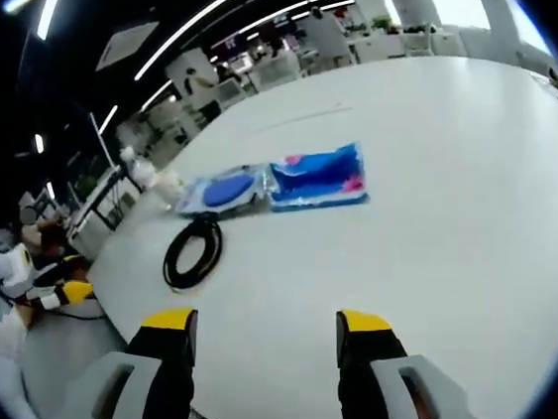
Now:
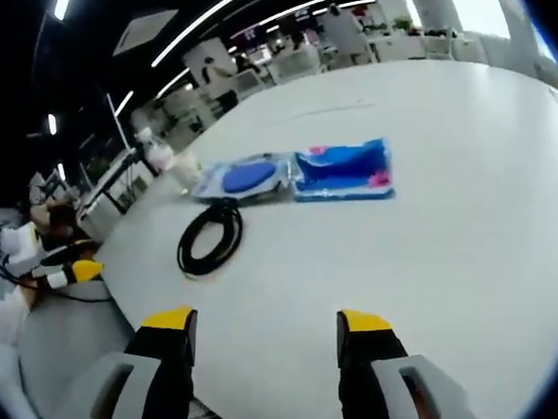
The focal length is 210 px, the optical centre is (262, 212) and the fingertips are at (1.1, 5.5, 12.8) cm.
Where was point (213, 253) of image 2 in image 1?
[196, 267]
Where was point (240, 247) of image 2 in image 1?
[221, 260]
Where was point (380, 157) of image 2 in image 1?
[352, 162]
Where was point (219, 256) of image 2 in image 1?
[202, 269]
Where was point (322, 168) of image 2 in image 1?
[296, 177]
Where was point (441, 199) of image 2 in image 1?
[418, 198]
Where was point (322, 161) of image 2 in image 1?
[296, 170]
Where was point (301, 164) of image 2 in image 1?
[277, 174]
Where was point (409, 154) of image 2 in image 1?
[384, 155]
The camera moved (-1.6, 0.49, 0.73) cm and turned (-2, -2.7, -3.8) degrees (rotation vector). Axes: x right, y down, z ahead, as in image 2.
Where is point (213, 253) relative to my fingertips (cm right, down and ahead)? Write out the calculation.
Same point in image 1: (196, 267)
Lens distortion: small
With the camera's turn undone = (196, 267) rotated by (2, 2.7, 3.8) degrees = (204, 254)
Parallax in x = 204 − 213 = -9 px, too small to triangulate
Depth ≈ 25.4 cm
Right of the camera ≈ -6.1 cm
Down from the camera ≈ 5.2 cm
Offset = (right, down, depth) − fingertips = (-6.1, 5.2, 25.4) − (1.1, 5.5, 12.8) = (-7.2, -0.3, 12.6) cm
Between the fingers? no
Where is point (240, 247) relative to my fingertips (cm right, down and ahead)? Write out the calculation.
Same point in image 1: (221, 260)
Lens distortion: too large to triangulate
Depth ≈ 25.4 cm
Right of the camera = (x − centre x) × depth ÷ focal length = (240 − 262) × 25.4 ÷ 210 = -2.7 cm
Down from the camera = (y − centre y) × depth ÷ focal length = (247 − 212) × 25.4 ÷ 210 = 4.2 cm
Offset = (right, down, depth) − fingertips = (-2.7, 4.2, 25.4) − (1.1, 5.5, 12.8) = (-3.8, -1.3, 12.6) cm
Between the fingers? no
